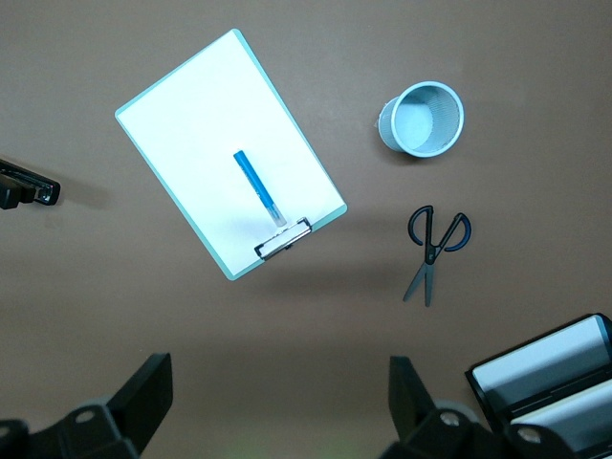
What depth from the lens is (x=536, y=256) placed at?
58.4cm

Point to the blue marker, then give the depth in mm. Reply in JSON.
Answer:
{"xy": [258, 188], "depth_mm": 551}

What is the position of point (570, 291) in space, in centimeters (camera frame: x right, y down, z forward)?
(42.5, 9.7, 59.5)

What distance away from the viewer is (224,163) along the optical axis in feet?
1.829

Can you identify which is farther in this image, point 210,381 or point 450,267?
point 210,381

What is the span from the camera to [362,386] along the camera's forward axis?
24.86 inches

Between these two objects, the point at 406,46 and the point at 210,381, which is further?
the point at 210,381

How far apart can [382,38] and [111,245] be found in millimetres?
517

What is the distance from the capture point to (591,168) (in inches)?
21.91

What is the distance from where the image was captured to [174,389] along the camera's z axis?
635 mm

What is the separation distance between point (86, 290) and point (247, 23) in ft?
1.592

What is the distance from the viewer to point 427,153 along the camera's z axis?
0.466 metres

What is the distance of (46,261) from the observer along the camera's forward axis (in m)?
0.591

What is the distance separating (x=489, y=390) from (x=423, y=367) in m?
0.111

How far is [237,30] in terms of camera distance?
0.522 metres

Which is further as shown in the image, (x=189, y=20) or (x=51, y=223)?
(x=51, y=223)

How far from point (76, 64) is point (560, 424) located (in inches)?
33.61

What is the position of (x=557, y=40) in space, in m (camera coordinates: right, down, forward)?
(0.355, -0.271, 0.521)
